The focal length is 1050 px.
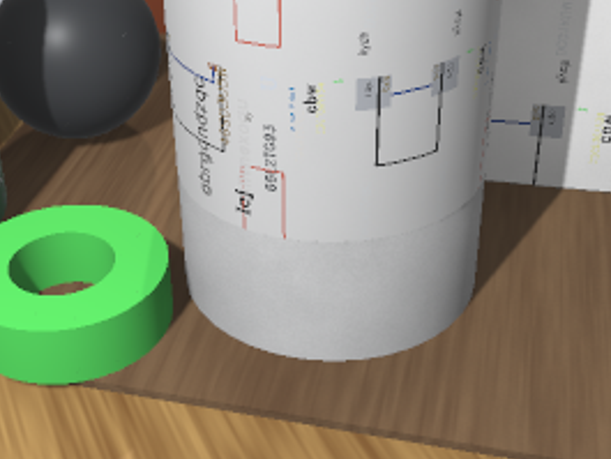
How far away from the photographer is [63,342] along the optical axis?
0.915 feet

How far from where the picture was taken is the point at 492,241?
0.345 metres

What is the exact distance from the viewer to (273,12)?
24.1cm

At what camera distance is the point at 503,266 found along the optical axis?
334 millimetres
